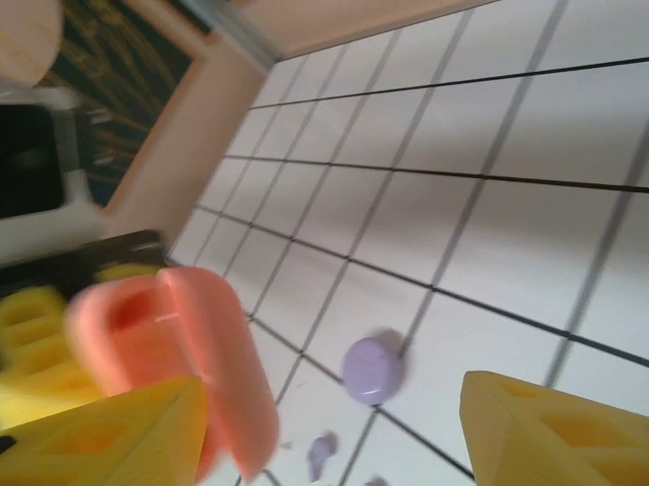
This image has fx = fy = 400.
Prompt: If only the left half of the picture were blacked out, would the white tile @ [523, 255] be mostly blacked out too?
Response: No.

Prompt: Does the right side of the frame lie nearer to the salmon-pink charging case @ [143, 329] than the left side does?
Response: No.

